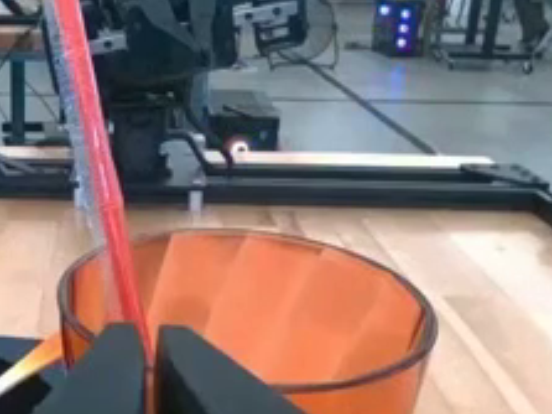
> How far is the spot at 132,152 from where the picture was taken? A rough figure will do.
74 centimeters
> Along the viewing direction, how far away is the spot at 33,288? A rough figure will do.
58 centimeters
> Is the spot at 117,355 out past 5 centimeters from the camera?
yes
